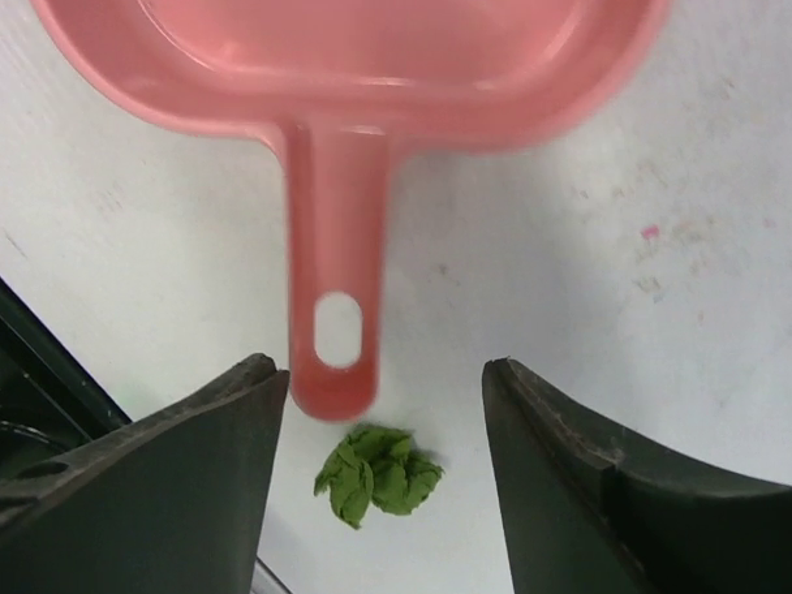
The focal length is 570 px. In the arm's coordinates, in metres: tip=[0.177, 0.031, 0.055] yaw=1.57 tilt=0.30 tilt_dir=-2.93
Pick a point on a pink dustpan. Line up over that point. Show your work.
Pink dustpan: pixel (360, 76)
Spot straight below the gripper: (392, 271)
Offset right in the image ≈ -0.009 m
Offset up in the image ≈ 0.063 m
Image right, in the arm's axes = (cos(yaw), sin(yaw)) = (cos(1.57), sin(1.57)) = (0.001, 1.000)
Image up, in the arm's axes = (-sin(yaw), cos(yaw)) = (-1.000, 0.001)
Move = offset right * image right + offset up * image up = -0.009 * (0.001, 1.000) + 0.063 * (-1.000, 0.001) = (-0.063, -0.009) m
New position = tip + move = (0.177, 0.031) + (-0.063, -0.009) = (0.114, 0.022) m
Distance to move = sqrt((-0.063)^2 + (-0.009)^2) = 0.064 m
Lined up before moving (within 0.02 m)? 0.064 >= 0.02, so no
